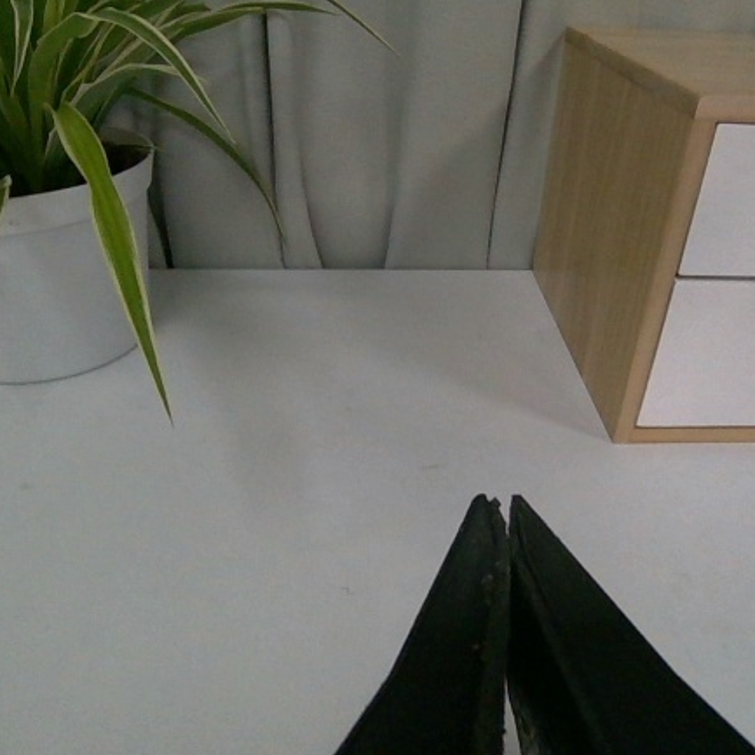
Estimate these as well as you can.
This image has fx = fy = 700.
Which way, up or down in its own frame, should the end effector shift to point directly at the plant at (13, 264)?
down

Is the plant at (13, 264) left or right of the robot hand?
left

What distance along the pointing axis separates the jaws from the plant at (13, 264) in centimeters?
30.8

